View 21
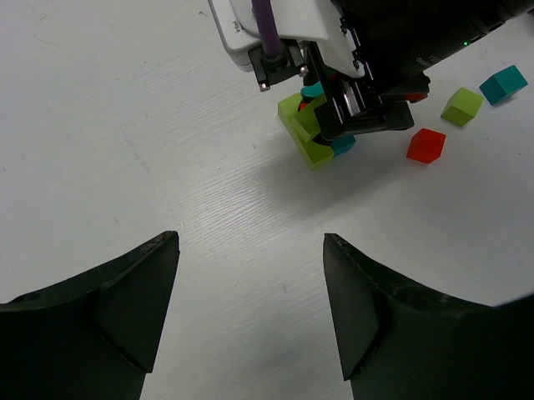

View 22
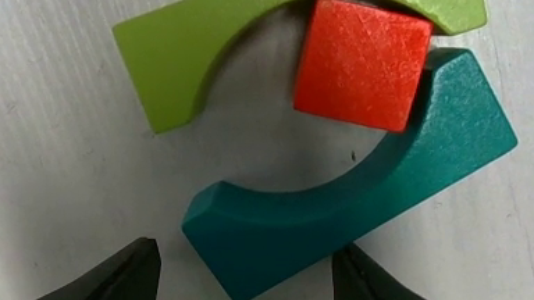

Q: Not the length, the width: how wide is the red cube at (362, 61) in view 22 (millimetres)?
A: 25 millimeters
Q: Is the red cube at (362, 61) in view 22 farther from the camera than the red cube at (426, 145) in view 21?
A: no
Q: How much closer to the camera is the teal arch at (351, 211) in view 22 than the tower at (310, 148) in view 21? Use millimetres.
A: 204 millimeters
